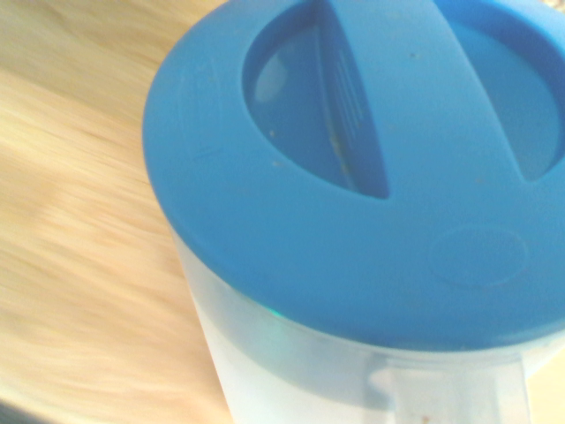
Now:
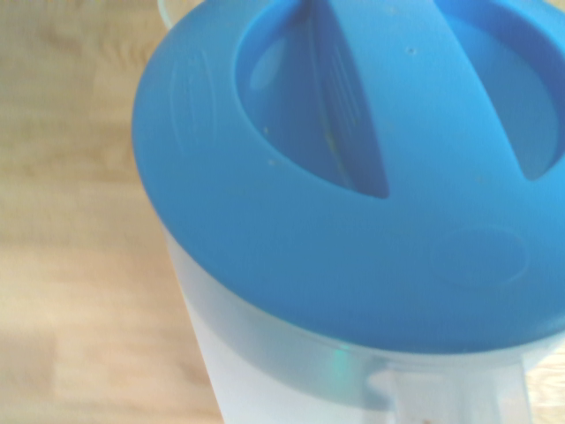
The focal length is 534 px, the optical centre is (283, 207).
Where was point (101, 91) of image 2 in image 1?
out of view
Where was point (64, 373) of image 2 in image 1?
[49, 222]
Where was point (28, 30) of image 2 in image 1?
out of view
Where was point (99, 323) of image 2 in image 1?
[99, 191]
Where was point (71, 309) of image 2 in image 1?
[78, 168]
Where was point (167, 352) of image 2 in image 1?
[151, 243]
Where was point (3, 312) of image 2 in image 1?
[14, 146]
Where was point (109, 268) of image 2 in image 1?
[128, 147]
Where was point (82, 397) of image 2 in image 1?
[57, 250]
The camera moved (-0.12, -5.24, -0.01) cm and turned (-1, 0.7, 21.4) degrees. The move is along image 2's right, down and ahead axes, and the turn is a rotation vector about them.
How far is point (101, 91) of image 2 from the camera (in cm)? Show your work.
Match in image 1: out of view, so can't triangulate
Depth by eye ~ 45.3 cm
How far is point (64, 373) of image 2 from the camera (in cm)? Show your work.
Match in image 1: (49, 222)
Lens distortion: small
Corrected for the turn = (49, 222) rotated by (1, -0.7, -21.4) degrees = (62, 299)
Shift in y = 299 - 373 = -74 px
Pixels from centre = 299 - 207 = 92 px
Depth = (focal length * move down - pixels from centre * move ahead) / shift = (534 * (-5.24) - 92 * (-0.01)) / (-74) = (-2798.16 - (-0.92)) / (-74) = -2797.24 / (-74) = 37.8 cm
